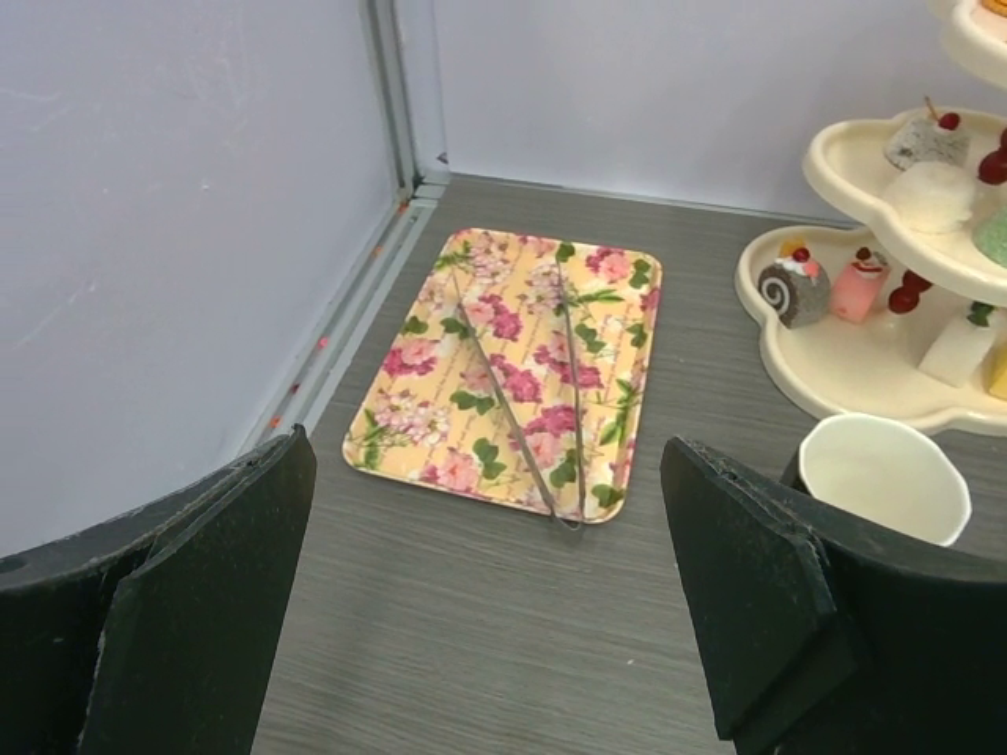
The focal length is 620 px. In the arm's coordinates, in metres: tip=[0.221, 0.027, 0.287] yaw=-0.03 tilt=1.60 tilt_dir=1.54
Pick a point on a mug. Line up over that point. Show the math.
Mug: pixel (866, 464)
Going straight down, the gripper lands at: (510, 727)
Offset right in the picture ~ 0.209 m
Offset up in the picture ~ 0.110 m
Picture right, in the arm's axes = (cos(yaw), sin(yaw)) = (cos(-0.03), sin(-0.03)) = (1.000, -0.030)
Picture up, in the arm's axes = (-sin(yaw), cos(yaw)) = (0.030, 1.000)
Move = offset right * picture right + offset up * picture up = 0.209 * (1.000, -0.030) + 0.110 * (0.030, 1.000) = (0.212, 0.104) m
Target = tip + move = (0.221, 0.027) + (0.212, 0.104) = (0.433, 0.131) m
Length of the move = sqrt(0.212**2 + 0.104**2) = 0.236 m
Lined up before moving (within 0.02 m)? 0.236 >= 0.02, so no
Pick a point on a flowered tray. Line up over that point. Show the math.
Flowered tray: pixel (428, 428)
Going straight down, the gripper lands at: (510, 727)
Offset right in the picture ~ -0.061 m
Offset up in the picture ~ 0.209 m
Picture right, in the arm's axes = (cos(yaw), sin(yaw)) = (cos(-0.03), sin(-0.03)) = (1.000, -0.030)
Picture up, in the arm's axes = (-sin(yaw), cos(yaw)) = (0.030, 1.000)
Move = offset right * picture right + offset up * picture up = -0.061 * (1.000, -0.030) + 0.209 * (0.030, 1.000) = (-0.055, 0.211) m
Target = tip + move = (0.221, 0.027) + (-0.055, 0.211) = (0.166, 0.238) m
Length of the move = sqrt((-0.055)**2 + 0.211**2) = 0.218 m
Lined up before moving (within 0.02 m)? 0.218 >= 0.02, so no
